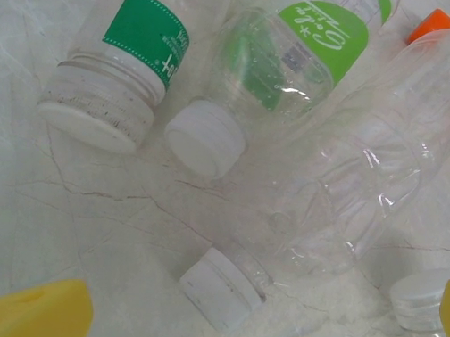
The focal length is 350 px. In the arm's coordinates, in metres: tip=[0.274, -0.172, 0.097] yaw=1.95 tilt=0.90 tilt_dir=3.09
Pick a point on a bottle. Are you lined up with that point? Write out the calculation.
Bottle: at (284, 53)
Spot straight below the gripper: (207, 295)
Error right in the picture ≈ 0.021 m
Error up in the picture ≈ 0.098 m
Picture right, in the arm's axes = (cos(yaw), sin(yaw)) = (cos(1.95), sin(1.95)) = (-0.370, 0.929)
Picture up, in the arm's axes = (-sin(yaw), cos(yaw)) = (-0.929, -0.370)
Move = error right * picture right + error up * picture up = 0.021 * (-0.370, 0.929) + 0.098 * (-0.929, -0.370) = (-0.099, -0.017) m
Target = tip + move = (0.274, -0.172) + (-0.099, -0.017) = (0.175, -0.189) m
Length of the move = sqrt((-0.099)^2 + (-0.017)^2) = 0.100 m
Lined up (within 0.02 m)? 0.100 >= 0.02, so no
